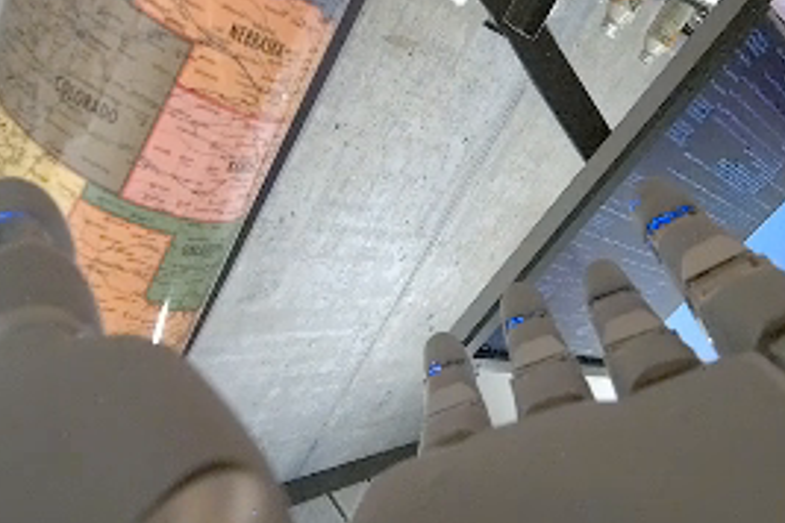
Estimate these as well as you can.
depth reading for the map at (83, 57) = 220 millimeters.
object width the map at (83, 57) = 65 millimeters.
